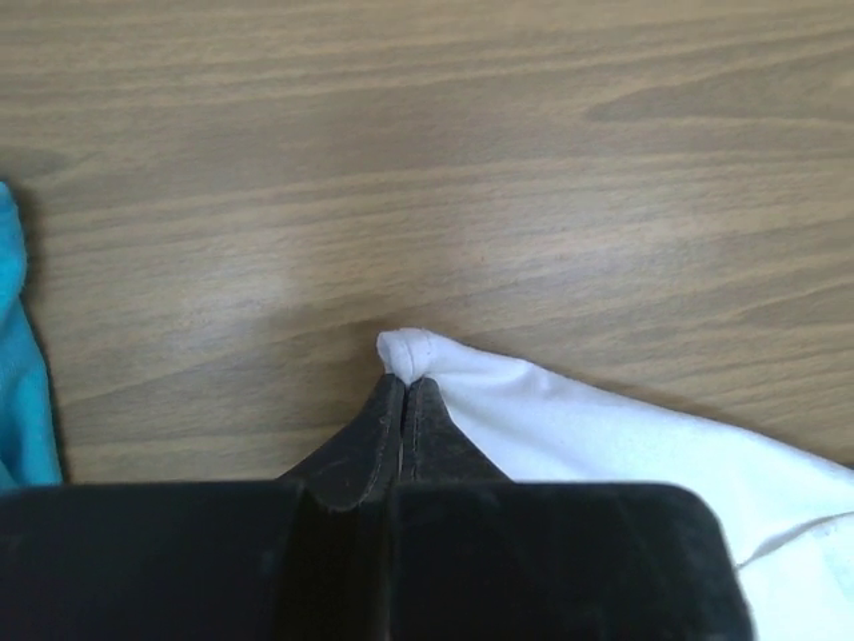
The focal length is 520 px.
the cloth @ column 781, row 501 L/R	right
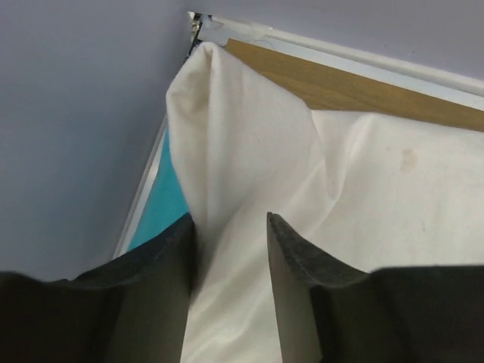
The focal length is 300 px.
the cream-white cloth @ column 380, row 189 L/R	right
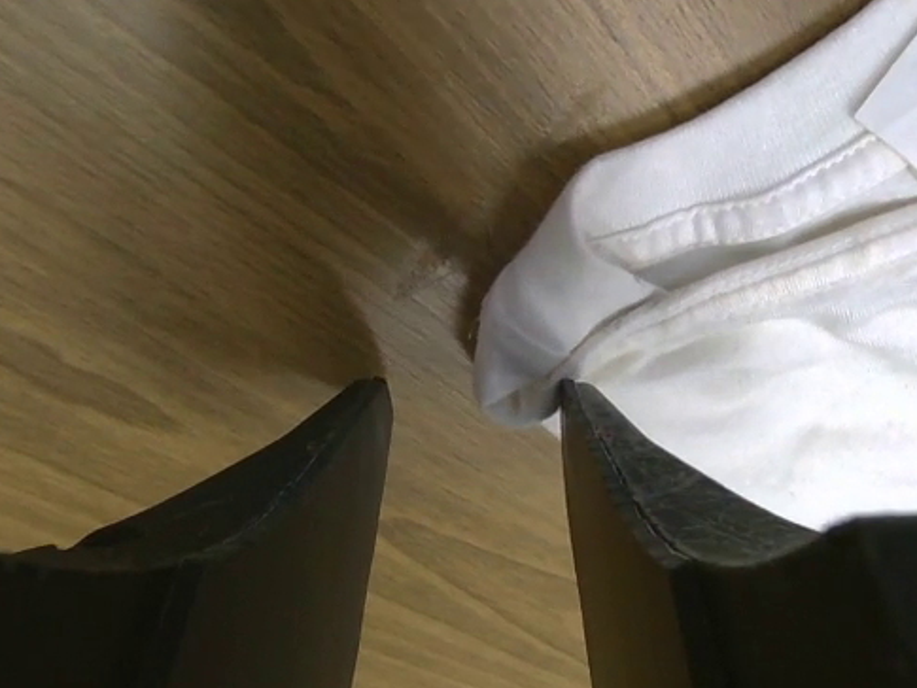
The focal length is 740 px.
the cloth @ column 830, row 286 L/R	right
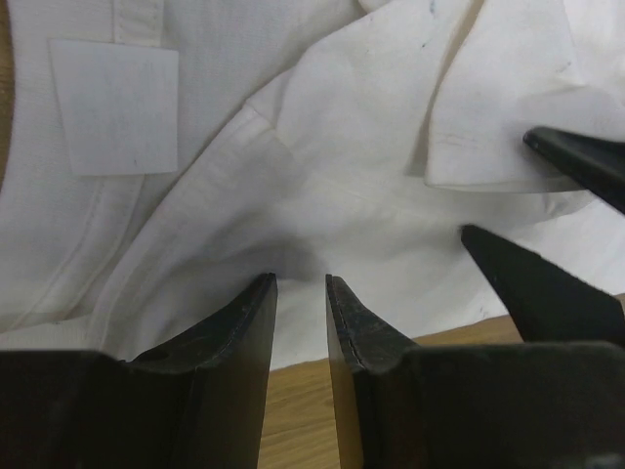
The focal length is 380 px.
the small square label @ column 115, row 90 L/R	left
